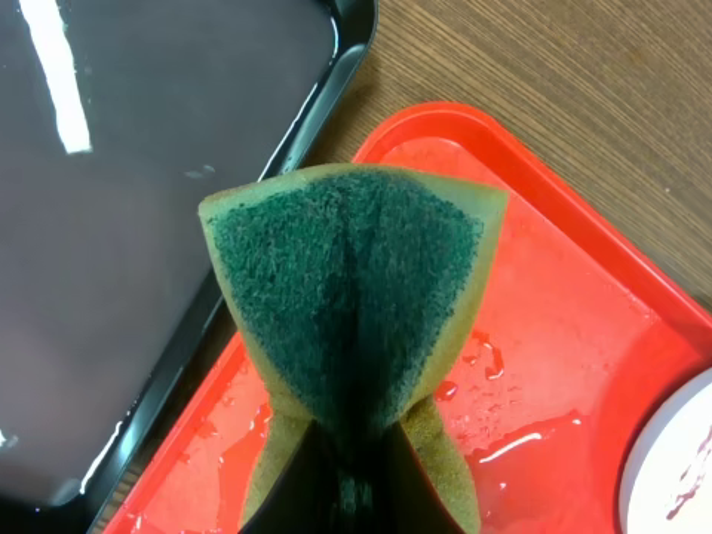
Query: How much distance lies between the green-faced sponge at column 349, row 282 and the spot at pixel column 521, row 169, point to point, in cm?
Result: 18.4 cm
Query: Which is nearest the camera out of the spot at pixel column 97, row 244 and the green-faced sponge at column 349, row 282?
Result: the green-faced sponge at column 349, row 282
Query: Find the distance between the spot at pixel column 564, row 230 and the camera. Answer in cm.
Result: 26.2 cm
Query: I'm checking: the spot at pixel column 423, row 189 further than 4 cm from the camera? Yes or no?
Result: yes
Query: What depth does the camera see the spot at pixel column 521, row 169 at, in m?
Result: 0.241 m
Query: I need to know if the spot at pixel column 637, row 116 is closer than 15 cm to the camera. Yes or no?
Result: no
